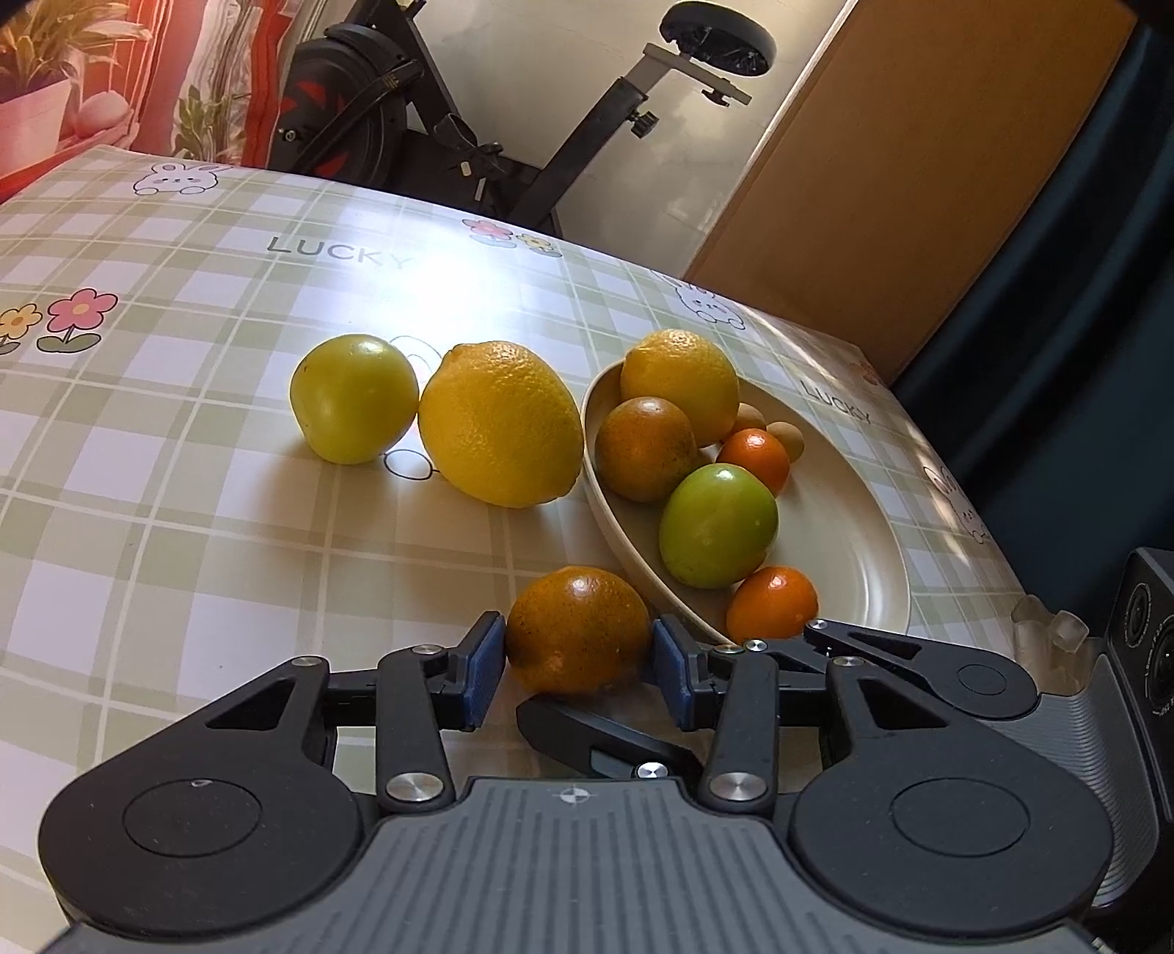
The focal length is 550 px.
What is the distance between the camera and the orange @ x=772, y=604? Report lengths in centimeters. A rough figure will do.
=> 19cm, roughly.
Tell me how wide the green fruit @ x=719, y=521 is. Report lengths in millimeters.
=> Roughly 43mm.
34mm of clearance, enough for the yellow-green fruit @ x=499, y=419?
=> no
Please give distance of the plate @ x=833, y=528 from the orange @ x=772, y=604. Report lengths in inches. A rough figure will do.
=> approx 5in
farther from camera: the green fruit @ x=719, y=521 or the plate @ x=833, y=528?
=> The plate is deeper.
